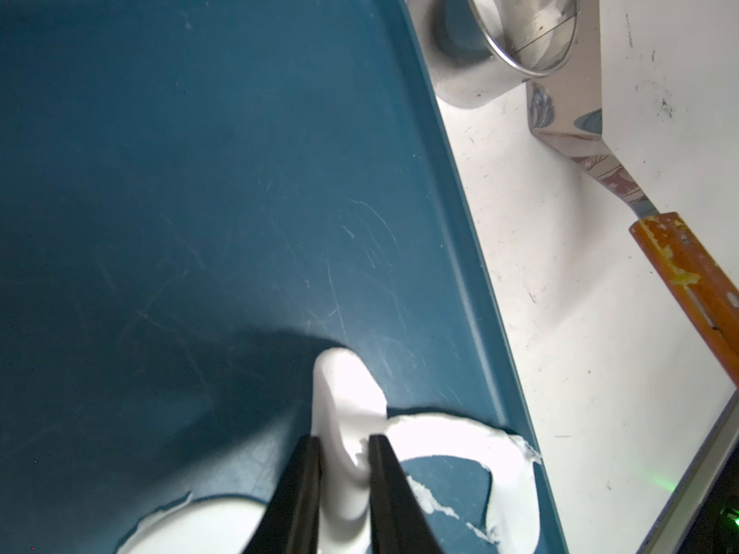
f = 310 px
Input: What's the depth to the point at (122, 523)?
A) 0.046 meters
B) 0.023 meters
C) 0.092 meters
D) 0.183 meters
Output: C
Input: What's the depth of the soft dough at (347, 398) in this frame?
A) 0.065 meters
B) 0.120 meters
Output: B
Input: Estimate depth: the point at (314, 326).
A) 0.067 meters
B) 0.038 meters
C) 0.118 meters
Output: C
Input: Depth to the point at (82, 44), please.
A) 0.082 meters
B) 0.058 meters
C) 0.117 meters
Output: A
